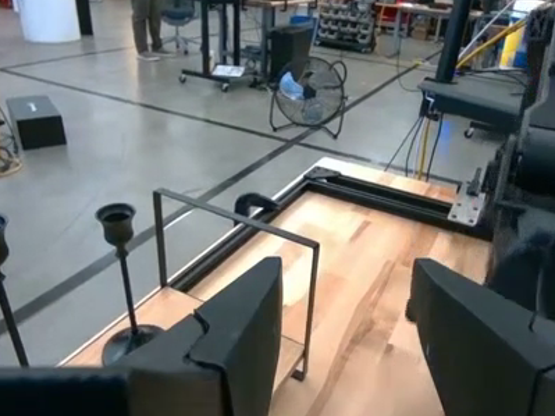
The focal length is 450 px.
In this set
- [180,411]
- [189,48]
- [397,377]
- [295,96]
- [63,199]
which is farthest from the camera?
[189,48]

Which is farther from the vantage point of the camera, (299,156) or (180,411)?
(299,156)

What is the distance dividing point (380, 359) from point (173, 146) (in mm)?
2285

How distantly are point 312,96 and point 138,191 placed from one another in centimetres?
156.7

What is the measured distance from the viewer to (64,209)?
2.091 m

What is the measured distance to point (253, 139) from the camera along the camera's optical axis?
9.180 ft

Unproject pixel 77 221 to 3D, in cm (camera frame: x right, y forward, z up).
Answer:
(-85.8, 200.1, -5.8)

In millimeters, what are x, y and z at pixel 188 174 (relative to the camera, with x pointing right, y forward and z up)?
(-458, 2377, 175)

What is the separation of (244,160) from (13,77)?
2.225 meters

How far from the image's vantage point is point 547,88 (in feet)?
1.151

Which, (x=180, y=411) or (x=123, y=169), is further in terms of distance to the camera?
(x=123, y=169)

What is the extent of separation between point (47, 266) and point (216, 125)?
1507mm

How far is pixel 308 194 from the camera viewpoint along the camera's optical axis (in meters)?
0.977

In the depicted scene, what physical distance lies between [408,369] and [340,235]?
0.312m

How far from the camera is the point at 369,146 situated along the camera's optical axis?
2.788m

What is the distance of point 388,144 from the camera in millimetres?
2837

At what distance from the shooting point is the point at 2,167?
94.31 inches

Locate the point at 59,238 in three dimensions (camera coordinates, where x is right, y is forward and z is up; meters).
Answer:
(-0.882, 1.890, -0.122)

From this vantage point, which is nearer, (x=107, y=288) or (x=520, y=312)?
(x=520, y=312)

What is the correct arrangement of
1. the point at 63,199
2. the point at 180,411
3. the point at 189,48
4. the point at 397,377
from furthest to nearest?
the point at 189,48, the point at 63,199, the point at 397,377, the point at 180,411

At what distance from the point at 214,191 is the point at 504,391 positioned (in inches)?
86.17

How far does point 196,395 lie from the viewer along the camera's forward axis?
0.166 feet

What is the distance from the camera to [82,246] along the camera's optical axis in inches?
72.46
